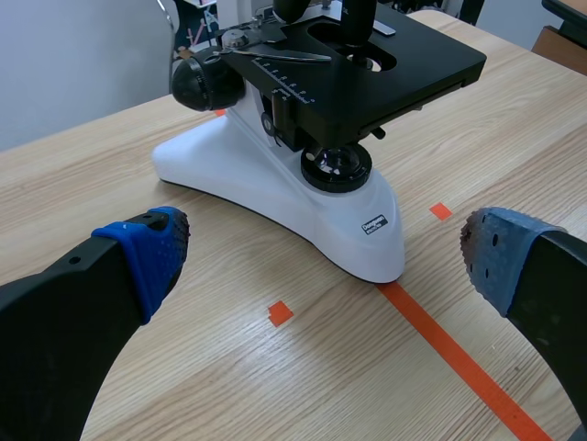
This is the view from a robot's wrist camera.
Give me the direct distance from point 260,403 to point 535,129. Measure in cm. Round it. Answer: It comes to 50 cm.
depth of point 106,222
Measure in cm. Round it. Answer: Roughly 39 cm from the viewpoint.
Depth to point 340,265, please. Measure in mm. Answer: It's about 330 mm away.
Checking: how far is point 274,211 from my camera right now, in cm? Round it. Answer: Point 274,211 sits about 36 cm away.
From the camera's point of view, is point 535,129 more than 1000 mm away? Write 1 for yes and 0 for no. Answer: 0
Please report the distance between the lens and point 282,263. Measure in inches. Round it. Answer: 14 in, roughly.
